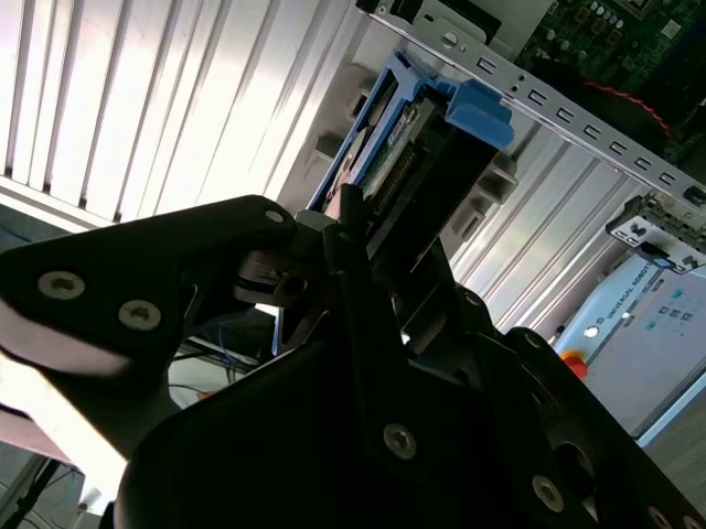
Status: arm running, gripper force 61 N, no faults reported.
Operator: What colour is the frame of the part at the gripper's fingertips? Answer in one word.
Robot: Blue
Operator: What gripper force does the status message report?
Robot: The reported gripper force is 61 N.
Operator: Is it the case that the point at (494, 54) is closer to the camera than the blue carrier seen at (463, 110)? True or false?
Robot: False
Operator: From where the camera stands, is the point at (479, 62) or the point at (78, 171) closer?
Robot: The point at (479, 62)
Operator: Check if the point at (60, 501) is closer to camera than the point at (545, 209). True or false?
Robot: False
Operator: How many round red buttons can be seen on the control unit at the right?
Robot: Just one
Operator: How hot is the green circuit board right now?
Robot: I can't tell the circuit board's temperature from a photo.
